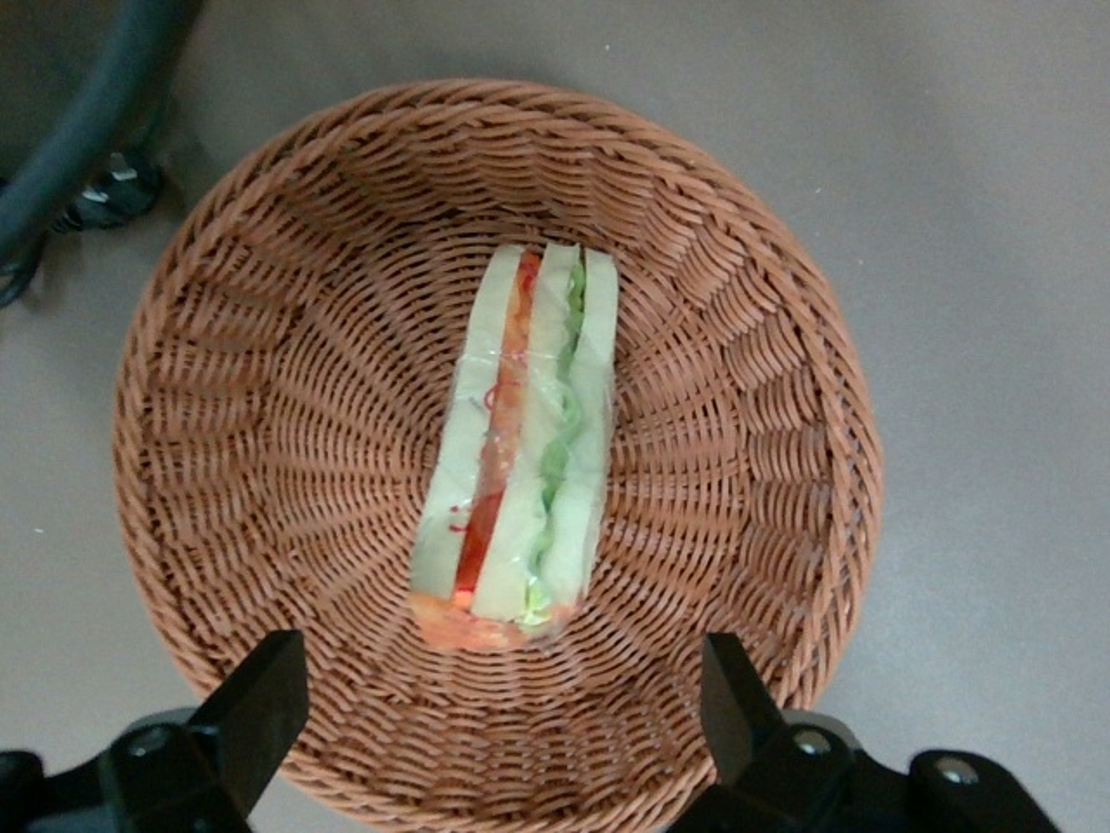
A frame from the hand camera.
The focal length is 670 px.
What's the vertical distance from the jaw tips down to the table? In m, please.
0.140
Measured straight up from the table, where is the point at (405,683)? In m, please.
0.015
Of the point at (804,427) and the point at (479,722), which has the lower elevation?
point at (479,722)
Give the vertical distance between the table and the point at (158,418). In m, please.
0.047
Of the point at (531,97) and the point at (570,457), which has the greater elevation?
point at (570,457)
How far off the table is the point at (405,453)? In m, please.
0.015
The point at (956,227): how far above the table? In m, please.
0.000
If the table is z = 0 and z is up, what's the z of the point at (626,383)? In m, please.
0.019
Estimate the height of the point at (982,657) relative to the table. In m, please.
0.000
